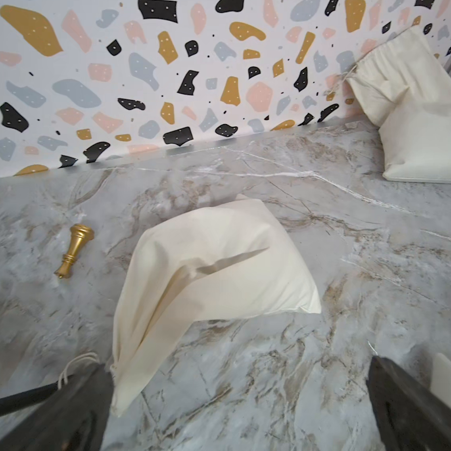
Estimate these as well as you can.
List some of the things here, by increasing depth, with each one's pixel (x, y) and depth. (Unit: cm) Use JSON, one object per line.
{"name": "cream fabric bag", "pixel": [235, 260], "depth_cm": 28.7}
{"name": "gold chess piece", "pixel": [81, 234], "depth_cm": 35.4}

